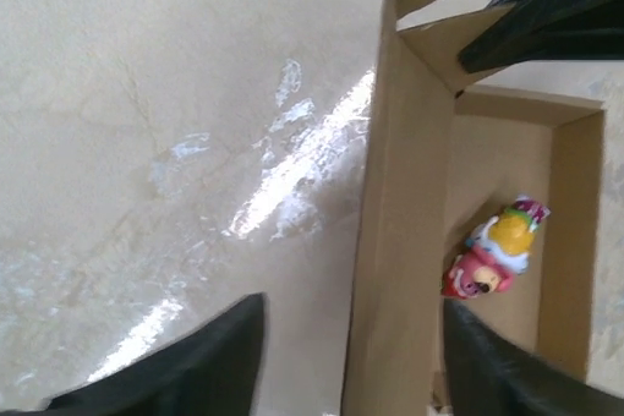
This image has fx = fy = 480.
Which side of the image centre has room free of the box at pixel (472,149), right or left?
left
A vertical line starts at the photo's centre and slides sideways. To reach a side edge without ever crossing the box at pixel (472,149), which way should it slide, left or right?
left
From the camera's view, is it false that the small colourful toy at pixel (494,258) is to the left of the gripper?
yes
